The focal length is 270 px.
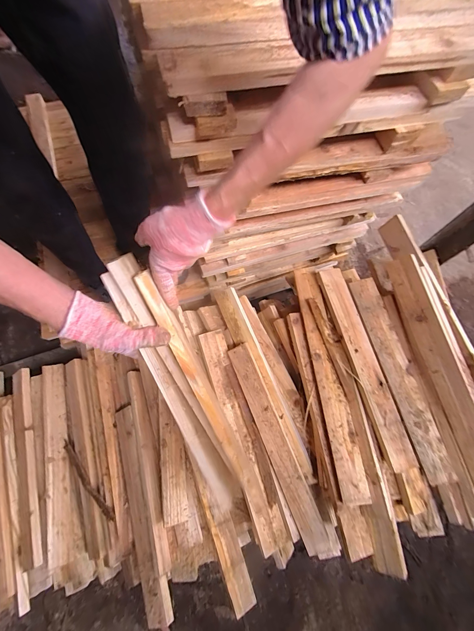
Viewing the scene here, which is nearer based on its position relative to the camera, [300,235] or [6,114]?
[6,114]

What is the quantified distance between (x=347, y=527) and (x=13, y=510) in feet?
2.662

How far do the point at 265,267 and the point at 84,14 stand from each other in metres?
0.623

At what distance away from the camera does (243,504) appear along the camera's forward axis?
62.9 centimetres

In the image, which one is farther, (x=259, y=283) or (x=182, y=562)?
(x=259, y=283)

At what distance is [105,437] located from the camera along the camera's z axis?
691mm

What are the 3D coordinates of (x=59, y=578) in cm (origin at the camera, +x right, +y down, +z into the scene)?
(-45.8, 67.8, 69.9)

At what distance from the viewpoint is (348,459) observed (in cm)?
53.8

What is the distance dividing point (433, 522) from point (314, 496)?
233mm

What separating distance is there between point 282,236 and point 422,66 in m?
0.381

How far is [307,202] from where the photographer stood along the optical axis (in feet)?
1.826

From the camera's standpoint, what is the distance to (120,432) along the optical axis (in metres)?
0.684

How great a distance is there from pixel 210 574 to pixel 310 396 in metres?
0.839

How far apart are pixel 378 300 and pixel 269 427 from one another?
37.9 cm

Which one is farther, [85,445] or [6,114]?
[85,445]

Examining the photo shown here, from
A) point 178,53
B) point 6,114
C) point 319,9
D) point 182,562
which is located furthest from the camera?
point 182,562

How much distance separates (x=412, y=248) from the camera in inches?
22.94

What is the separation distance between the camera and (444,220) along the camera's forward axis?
4.439ft

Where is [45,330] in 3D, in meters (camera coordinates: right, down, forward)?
(-0.553, 0.042, 0.784)

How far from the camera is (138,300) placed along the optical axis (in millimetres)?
385

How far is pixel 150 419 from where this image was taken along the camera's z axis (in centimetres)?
67.7

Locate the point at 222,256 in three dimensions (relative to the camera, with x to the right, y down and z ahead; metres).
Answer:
(-0.036, -0.150, 0.691)

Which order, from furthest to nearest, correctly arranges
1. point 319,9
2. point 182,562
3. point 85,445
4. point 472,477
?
point 85,445 > point 182,562 > point 472,477 > point 319,9
